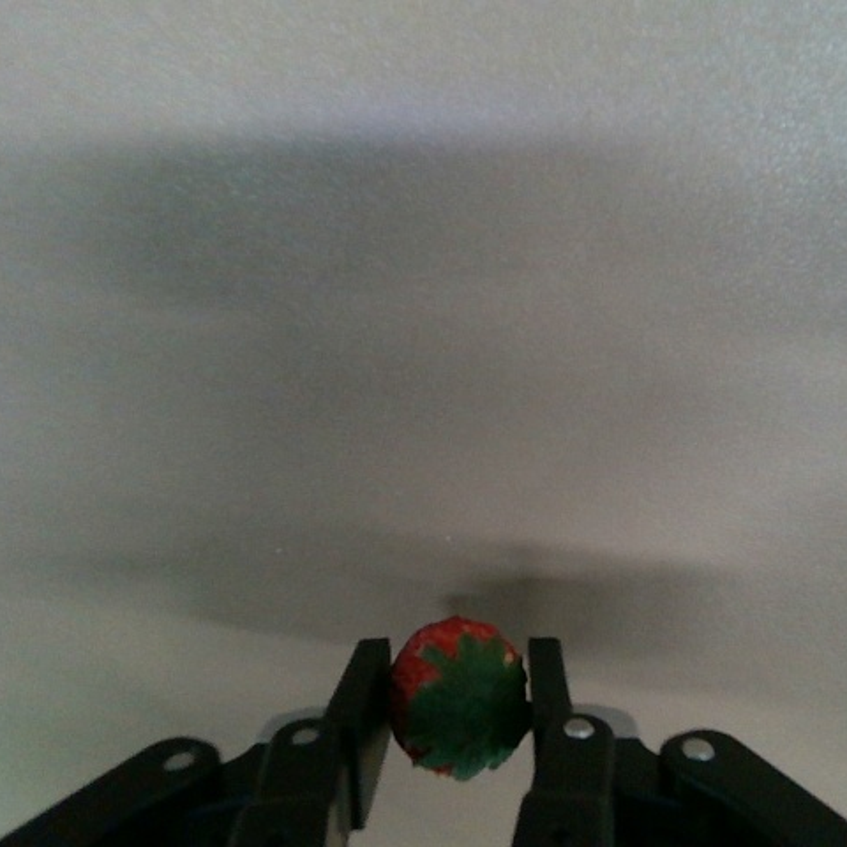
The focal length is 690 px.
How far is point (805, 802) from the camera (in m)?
0.10
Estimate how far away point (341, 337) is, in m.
0.15
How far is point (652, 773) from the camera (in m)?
0.11
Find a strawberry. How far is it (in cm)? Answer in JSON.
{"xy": [457, 678], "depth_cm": 14.1}
